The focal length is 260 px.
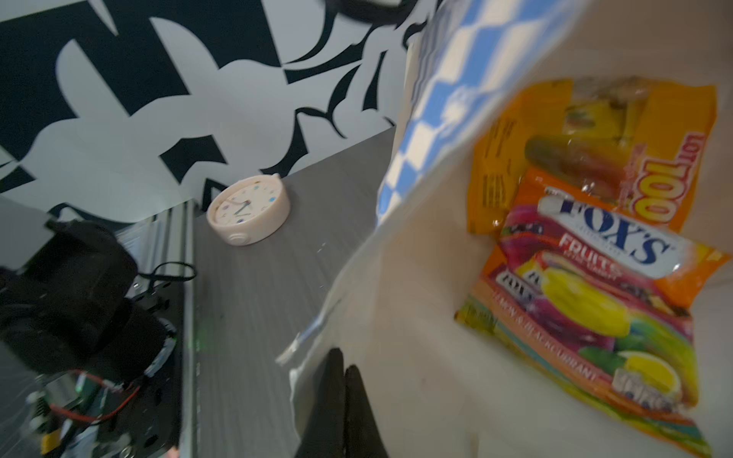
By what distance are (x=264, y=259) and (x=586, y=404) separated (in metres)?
0.344

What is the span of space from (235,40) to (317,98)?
0.538ft

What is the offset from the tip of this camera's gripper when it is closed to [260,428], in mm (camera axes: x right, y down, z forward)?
(-76, 108, 125)

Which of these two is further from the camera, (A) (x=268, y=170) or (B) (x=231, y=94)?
(A) (x=268, y=170)

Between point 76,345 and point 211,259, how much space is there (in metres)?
0.197

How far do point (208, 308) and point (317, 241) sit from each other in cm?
15.5

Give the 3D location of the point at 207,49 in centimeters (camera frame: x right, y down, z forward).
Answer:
(-23.1, -27.4, 41.1)

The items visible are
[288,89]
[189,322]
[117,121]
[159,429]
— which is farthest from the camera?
[288,89]

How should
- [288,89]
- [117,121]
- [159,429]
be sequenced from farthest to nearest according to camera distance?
[288,89] → [117,121] → [159,429]

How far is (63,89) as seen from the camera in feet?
1.182

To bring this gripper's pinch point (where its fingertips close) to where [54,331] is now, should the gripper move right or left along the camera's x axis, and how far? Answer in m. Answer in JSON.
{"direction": "left", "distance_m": 0.205}

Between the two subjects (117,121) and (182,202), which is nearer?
(117,121)

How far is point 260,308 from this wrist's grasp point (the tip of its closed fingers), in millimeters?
236

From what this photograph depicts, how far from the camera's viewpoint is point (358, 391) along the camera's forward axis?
75mm

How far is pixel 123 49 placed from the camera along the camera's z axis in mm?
368

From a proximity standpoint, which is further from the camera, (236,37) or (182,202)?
(182,202)

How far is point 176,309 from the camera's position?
0.302 m

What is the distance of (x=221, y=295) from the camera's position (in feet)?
1.075

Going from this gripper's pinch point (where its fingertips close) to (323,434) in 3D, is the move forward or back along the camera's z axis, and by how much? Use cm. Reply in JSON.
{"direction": "back", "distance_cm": 3.8}

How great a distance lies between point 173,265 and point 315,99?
1.261 ft

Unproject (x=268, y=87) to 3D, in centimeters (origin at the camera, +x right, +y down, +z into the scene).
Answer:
(-15.4, -25.1, 48.0)

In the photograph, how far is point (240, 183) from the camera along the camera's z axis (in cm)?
45.0

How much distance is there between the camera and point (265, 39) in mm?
441

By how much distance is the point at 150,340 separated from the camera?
0.249 meters

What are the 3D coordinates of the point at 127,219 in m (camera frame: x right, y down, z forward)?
(-0.424, -0.021, 0.486)

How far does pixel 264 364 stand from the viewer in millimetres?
256
